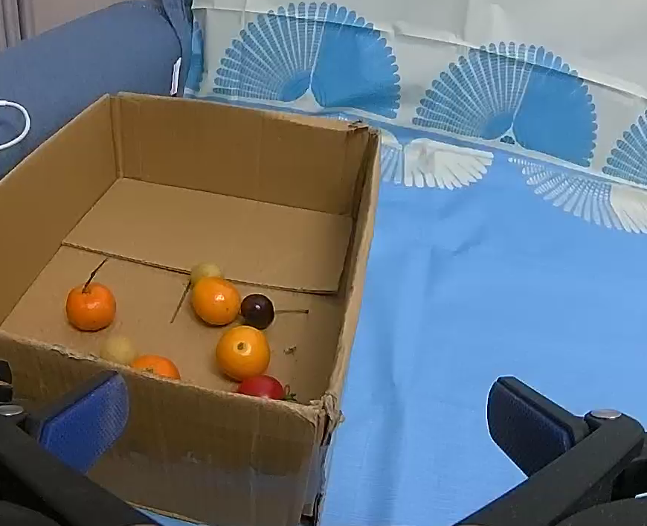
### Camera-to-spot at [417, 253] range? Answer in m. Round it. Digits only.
0.58

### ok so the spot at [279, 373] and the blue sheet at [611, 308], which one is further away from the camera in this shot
blue sheet at [611, 308]

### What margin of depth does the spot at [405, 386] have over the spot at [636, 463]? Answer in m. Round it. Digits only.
0.36

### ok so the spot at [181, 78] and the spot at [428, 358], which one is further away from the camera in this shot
spot at [181, 78]

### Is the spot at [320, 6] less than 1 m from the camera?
yes

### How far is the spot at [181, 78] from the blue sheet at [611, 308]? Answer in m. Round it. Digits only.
0.65

